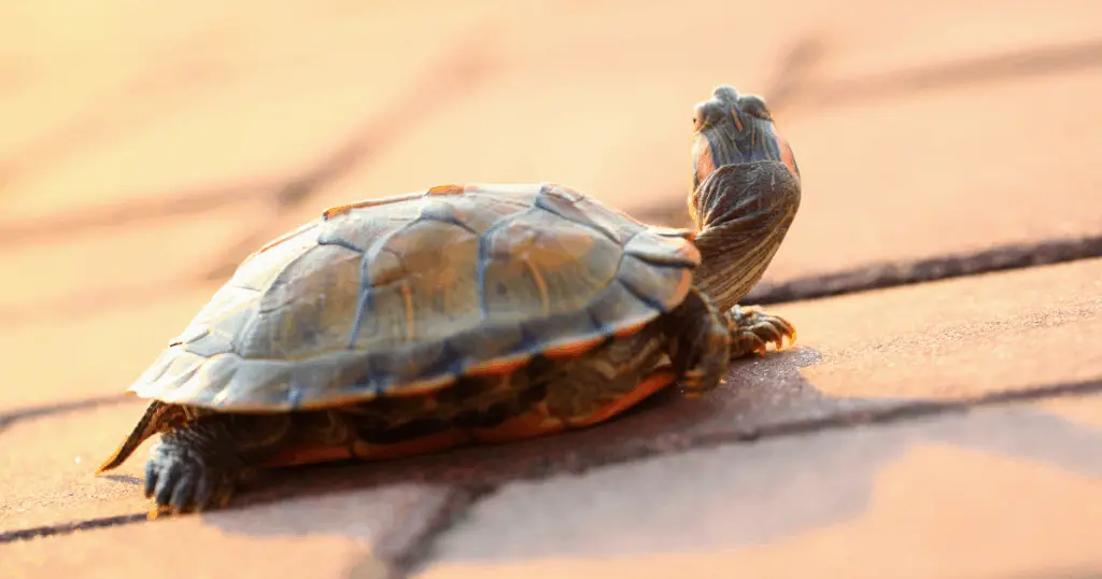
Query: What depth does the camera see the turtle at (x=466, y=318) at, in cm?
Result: Around 35.9 cm
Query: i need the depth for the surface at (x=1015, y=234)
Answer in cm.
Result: Around 44.6 cm
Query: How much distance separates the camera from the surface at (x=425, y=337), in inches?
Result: Around 14.1 in
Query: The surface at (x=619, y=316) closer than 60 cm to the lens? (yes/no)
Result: Yes
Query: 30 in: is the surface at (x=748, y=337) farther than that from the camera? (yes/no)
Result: No
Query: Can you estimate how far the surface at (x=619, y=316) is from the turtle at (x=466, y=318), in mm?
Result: Around 30 mm
